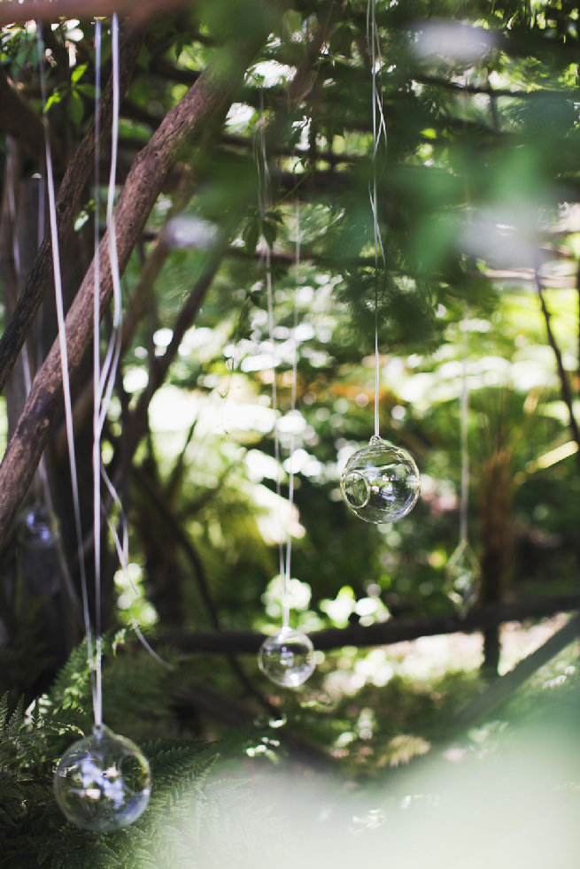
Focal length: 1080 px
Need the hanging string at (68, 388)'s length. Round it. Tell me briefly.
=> About 69 centimetres, I think.
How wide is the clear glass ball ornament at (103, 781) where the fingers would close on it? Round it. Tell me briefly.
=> About 9 centimetres, judging by the image.
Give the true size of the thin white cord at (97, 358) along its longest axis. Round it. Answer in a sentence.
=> I'd say 64 centimetres.
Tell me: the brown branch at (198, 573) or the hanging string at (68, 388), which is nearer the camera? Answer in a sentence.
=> I'd say the hanging string.
